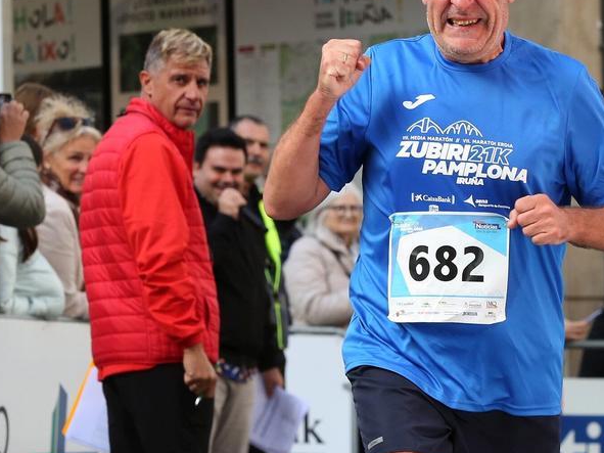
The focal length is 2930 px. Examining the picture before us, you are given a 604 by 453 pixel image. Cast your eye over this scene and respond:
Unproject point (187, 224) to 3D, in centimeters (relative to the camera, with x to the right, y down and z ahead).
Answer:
(-45, -1, 1157)

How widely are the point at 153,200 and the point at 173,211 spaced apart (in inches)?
3.7

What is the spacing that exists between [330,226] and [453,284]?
9.03 m

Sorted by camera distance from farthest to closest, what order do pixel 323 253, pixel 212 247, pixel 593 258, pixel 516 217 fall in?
pixel 593 258
pixel 323 253
pixel 212 247
pixel 516 217

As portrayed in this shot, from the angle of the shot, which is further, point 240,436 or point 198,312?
point 240,436

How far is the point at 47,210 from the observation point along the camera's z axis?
14.4 metres

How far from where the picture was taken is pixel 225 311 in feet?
44.4

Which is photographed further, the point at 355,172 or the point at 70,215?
the point at 70,215

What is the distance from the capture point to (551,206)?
8011mm

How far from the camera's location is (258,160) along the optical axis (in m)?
16.2

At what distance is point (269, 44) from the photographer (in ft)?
79.0

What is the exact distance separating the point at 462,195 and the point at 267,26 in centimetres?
1585

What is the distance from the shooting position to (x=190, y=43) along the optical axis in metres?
12.0

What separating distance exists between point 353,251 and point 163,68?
6.01m

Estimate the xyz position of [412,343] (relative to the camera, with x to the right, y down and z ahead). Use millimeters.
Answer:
(315, 333, 8368)

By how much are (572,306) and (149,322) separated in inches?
455

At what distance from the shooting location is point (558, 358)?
28.3ft

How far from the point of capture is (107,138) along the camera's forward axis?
38.2 ft

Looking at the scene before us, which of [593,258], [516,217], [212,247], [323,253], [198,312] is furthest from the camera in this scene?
[593,258]

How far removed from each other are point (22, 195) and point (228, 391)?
6.08 feet

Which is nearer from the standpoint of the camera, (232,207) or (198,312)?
(198,312)

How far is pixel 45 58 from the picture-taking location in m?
25.8

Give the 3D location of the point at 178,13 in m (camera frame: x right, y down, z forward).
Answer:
(-1.05, -1.80, 24.86)
